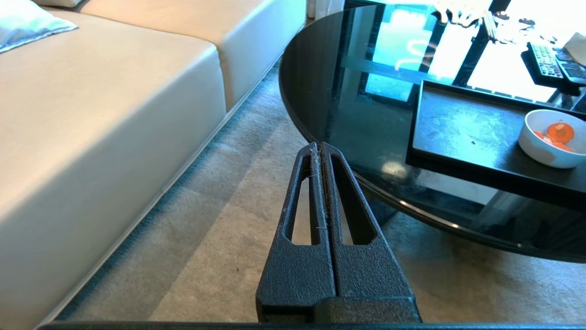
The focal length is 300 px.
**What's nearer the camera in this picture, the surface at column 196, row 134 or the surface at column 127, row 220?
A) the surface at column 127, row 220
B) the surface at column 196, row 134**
A) the surface at column 127, row 220

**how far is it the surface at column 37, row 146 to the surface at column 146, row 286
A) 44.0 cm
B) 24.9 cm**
A) 44.0 cm

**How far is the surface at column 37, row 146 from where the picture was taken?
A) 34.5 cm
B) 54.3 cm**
B) 54.3 cm

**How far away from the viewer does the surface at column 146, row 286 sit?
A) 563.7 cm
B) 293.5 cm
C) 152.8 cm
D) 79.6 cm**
D) 79.6 cm

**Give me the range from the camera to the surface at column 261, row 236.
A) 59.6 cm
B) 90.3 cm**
B) 90.3 cm

